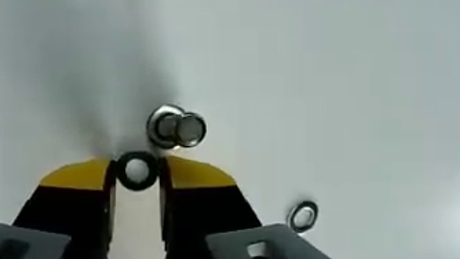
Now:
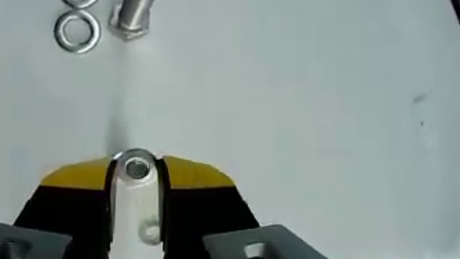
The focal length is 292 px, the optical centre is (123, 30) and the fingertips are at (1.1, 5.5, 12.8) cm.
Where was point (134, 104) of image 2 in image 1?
[157, 26]
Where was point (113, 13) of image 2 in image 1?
out of view
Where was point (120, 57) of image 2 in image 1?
out of view
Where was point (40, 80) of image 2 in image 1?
[30, 29]
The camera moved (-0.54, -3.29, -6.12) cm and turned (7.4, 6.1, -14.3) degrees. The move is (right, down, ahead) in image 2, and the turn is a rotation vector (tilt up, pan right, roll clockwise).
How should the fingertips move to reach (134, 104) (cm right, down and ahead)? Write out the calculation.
Match in image 1: (157, 26)
Lens distortion: small
Corrected for the turn = (157, 26) rotated by (-7.4, -6.1, 14.3) degrees = (121, 68)
Parallax in y = 68 − 104 = -36 px
Pixels from centre = 68 − 30 = 38 px
Depth = (focal length × move down − pixels from centre × move ahead) ÷ parallax = (292 × (-3.29) − 38 × (-6.12)) ÷ (-36) = (-960.68 − (-232.56)) ÷ (-36) = -728.12 ÷ (-36) = 20.2 cm
Right of the camera = (x − centre x) × depth ÷ focal length = (134 − 123) × 20.2 ÷ 292 = 0.8 cm
Down from the camera = (y − centre y) × depth ÷ focal length = (104 − 30) × 20.2 ÷ 292 = 5.1 cm
Offset = (right, down, depth) − fingertips = (0.8, 5.1, 20.2) − (1.1, 5.5, 12.8) = (-0.3, -0.4, 7.4) cm
Between the fingers? no
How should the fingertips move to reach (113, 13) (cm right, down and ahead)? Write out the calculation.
Match in image 1: out of view, so can't triangulate
Depth ≈ 22.6 cm
Right of the camera = (x − centre x) × depth ÷ focal length = (113 − 123) × 22.6 ÷ 292 = -0.8 cm
Down from the camera = (y − centre y) × depth ÷ focal length = (13 − 30) × 22.6 ÷ 292 = -1.3 cm
Offset = (right, down, depth) − fingertips = (-0.8, -1.3, 22.6) − (1.1, 5.5, 12.8) = (-1.9, -6.8, 9.8) cm
Between the fingers? no
